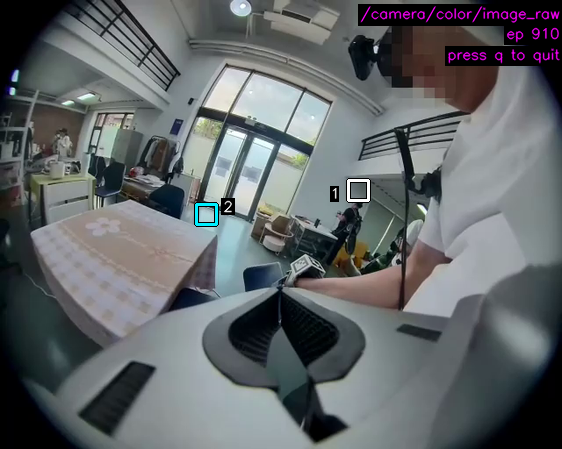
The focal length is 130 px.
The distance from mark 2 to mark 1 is 4.40 m.
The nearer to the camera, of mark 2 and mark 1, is mark 2.
